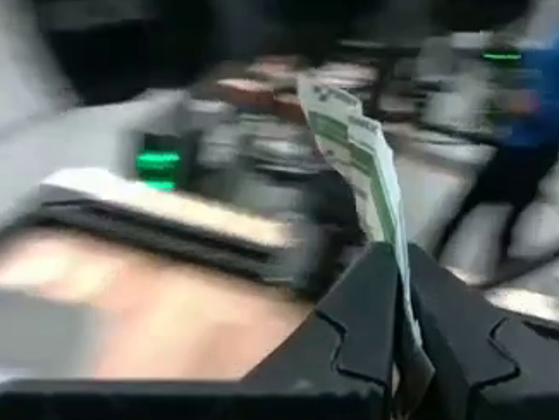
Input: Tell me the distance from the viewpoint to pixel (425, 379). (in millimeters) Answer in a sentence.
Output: The camera sees pixel (425, 379) at a depth of 81 mm.
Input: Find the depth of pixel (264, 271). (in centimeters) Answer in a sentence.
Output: From the lens, pixel (264, 271) is about 72.1 cm away.
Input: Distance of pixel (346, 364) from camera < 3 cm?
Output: nope
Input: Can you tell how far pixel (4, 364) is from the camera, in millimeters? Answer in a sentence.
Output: Pixel (4, 364) lies at roughly 497 mm from the camera.
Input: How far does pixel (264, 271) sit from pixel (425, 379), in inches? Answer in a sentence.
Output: Going straight from pixel (425, 379) to pixel (264, 271) covers 25.3 in.
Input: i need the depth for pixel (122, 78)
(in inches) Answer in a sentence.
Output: From the lens, pixel (122, 78) is about 7.8 in away.
